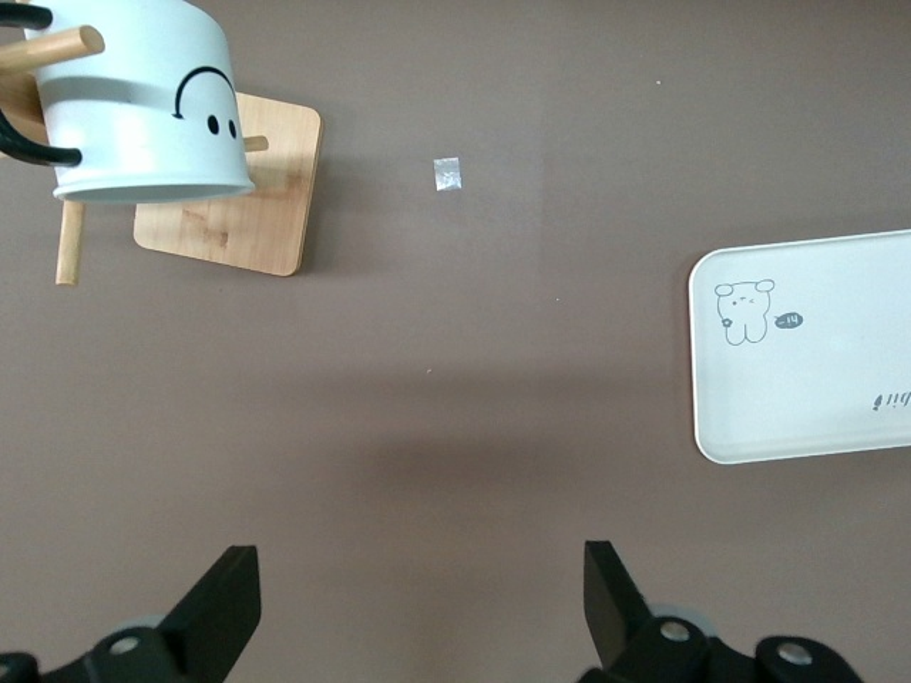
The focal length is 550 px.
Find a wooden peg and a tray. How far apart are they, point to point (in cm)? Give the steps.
Wooden peg: at (74, 209), depth: about 29.8 cm
Tray: at (802, 323), depth: about 55.0 cm
Difference in the image plane: about 55.6 cm
Depth difference = 55.0 - 29.8 = 25.2 cm
Total distance = sqrt(difference in the image plane^2 + depth difference^2) = sqrt(55.6^2 + 25.2^2) = 61.0 cm
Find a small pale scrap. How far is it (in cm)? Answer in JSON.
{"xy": [447, 170], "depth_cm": 52.8}
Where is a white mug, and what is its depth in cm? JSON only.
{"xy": [140, 114], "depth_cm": 24.6}
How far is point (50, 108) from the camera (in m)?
0.247
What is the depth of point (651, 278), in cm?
54.4
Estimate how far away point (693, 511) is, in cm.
57.9
